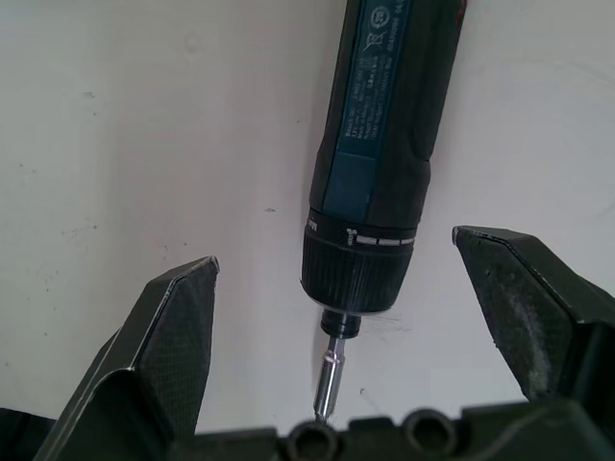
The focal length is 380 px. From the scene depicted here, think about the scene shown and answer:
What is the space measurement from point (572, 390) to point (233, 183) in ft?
0.454

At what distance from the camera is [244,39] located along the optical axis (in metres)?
0.152

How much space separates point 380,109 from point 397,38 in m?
0.021

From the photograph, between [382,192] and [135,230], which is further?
[135,230]

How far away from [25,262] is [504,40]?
0.798 feet

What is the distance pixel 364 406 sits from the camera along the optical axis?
173mm

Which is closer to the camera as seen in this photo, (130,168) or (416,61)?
(416,61)

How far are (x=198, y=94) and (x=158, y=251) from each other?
0.249 feet

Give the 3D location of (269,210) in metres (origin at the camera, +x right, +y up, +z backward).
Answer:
(-0.017, 0.008, -0.168)

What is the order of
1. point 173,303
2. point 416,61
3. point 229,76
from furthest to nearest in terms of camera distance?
point 229,76, point 416,61, point 173,303

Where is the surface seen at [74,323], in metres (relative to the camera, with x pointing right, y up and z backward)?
(-0.125, -0.051, -0.202)

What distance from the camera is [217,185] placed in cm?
16.9

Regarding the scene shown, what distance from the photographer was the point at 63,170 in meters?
0.180

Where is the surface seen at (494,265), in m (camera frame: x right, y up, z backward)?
(0.042, -0.008, -0.084)

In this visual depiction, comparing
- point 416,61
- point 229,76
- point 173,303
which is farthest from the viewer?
point 229,76

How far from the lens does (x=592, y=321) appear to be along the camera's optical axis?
0.059m

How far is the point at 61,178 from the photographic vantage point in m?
0.181

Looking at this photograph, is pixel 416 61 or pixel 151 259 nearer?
pixel 416 61

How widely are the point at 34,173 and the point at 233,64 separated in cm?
11.4

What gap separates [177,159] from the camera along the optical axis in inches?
6.66

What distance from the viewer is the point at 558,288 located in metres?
0.065

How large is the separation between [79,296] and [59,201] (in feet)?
0.166

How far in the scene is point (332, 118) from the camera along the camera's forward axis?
4.99 inches
